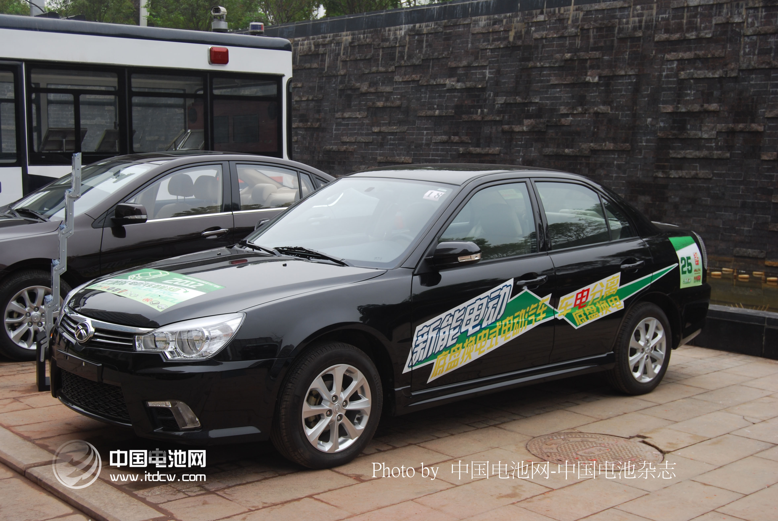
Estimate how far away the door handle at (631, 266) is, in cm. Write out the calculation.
Endpoints: (620, 268), (644, 263)
Real span ≈ 15.9 cm
Span in pixels = √((644 - 620)² + (268 - 263)²) = 25 px
Focal length ≈ 1000 px
Distance from the camera = focal length · real span / span in pixels = 1000 · 15.9 / 25 = 636.0 cm
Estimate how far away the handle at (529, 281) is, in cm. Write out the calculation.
Endpoints: (516, 285), (547, 278)
Real span ≈ 18.4 cm
Span in pixels = √((547 - 516)² + (285 - 278)²) = 32 px
Distance from the camera = focal length · real span / span in pixels = 1000 · 18.4 / 32 = 575.0 cm
